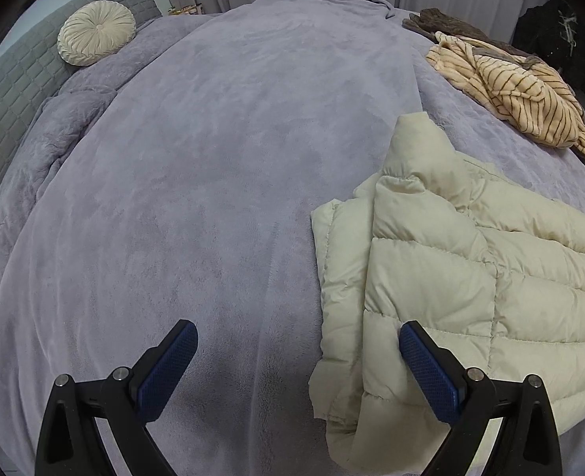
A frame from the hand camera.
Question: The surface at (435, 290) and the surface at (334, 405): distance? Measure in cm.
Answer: 8.9 centimeters

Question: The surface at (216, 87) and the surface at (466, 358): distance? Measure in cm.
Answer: 41.6 centimeters

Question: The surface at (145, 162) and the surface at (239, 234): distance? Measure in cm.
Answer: 17.7 centimeters

